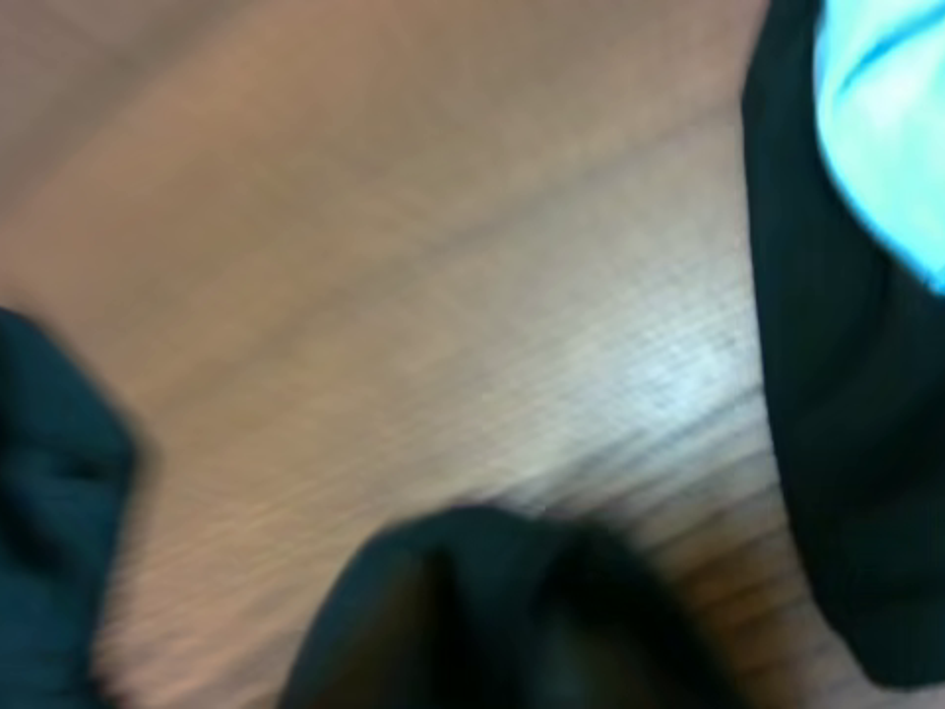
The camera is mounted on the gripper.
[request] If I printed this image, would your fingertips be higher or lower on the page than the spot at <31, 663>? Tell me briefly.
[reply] The fingertips are higher in the image.
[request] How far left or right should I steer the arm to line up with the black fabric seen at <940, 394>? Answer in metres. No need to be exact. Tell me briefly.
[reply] 0.11 m to the right or so.
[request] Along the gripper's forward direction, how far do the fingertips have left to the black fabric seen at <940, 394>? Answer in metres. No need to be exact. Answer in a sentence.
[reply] It's 0.07 m.
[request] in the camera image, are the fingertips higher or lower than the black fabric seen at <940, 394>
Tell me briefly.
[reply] In the camera image, the fingertips appear lower than the black fabric seen at <940, 394>.
